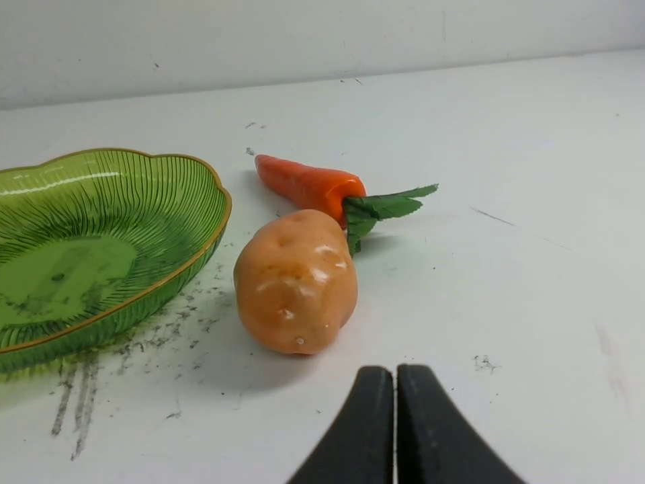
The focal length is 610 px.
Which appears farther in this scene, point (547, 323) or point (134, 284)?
point (134, 284)

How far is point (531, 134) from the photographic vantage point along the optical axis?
22.04 inches

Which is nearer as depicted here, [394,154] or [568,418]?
[568,418]

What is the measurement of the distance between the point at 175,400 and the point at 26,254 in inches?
8.44

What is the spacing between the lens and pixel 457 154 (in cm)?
54.3

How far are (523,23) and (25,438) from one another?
0.663 metres

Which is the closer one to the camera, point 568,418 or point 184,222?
point 568,418

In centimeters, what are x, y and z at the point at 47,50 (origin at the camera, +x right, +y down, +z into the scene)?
(-31.2, -21.8, 73.3)

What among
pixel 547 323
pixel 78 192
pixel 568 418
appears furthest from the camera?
pixel 78 192

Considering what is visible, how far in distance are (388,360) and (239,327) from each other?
0.096 metres

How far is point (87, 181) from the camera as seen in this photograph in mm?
509

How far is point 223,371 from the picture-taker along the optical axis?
0.345 meters

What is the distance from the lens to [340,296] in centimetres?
32.6

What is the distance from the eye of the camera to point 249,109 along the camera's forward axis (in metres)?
0.690

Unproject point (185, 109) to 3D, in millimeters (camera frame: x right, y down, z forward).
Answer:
(-153, -149, 709)

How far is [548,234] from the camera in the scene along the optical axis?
1.374 ft

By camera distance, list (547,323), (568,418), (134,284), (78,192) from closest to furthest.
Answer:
(568,418)
(547,323)
(134,284)
(78,192)

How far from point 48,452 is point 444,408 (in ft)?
0.914

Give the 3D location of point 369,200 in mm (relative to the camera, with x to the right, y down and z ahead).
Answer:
(33, -29, 419)

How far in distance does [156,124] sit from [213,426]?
1.464 feet

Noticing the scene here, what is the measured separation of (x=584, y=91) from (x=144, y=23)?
494 millimetres

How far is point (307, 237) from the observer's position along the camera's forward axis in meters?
0.336

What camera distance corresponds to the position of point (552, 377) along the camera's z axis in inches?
12.16
